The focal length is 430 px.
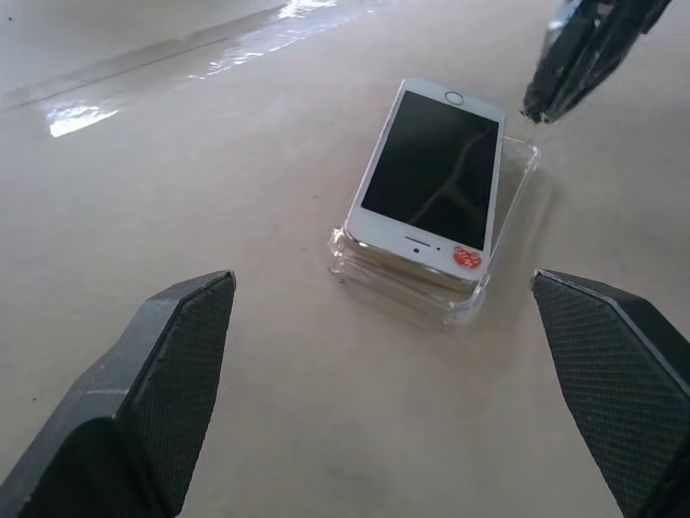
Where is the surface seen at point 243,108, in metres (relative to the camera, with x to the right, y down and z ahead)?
(-0.055, -0.082, 0.229)

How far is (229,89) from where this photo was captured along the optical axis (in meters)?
0.24

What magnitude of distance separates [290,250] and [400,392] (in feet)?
0.23

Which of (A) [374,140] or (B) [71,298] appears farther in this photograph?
(A) [374,140]

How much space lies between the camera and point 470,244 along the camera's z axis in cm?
16.4

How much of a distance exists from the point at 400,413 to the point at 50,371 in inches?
4.04

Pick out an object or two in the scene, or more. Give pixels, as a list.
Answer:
- clear plastic phone case (512, 201)

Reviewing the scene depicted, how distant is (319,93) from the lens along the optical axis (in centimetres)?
24.5

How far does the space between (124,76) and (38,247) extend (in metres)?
0.13

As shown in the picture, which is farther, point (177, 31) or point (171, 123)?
point (177, 31)

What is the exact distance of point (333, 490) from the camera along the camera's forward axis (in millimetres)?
106

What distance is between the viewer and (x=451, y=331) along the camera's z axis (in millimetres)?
144

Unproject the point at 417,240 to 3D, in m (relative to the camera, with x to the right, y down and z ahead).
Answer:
(0.028, -0.008, 0.164)

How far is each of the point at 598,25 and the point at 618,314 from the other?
0.16m

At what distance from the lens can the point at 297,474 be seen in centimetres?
10.8

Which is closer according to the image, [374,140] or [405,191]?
[405,191]

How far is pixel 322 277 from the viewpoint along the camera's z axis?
161mm

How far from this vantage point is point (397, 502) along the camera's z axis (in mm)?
106
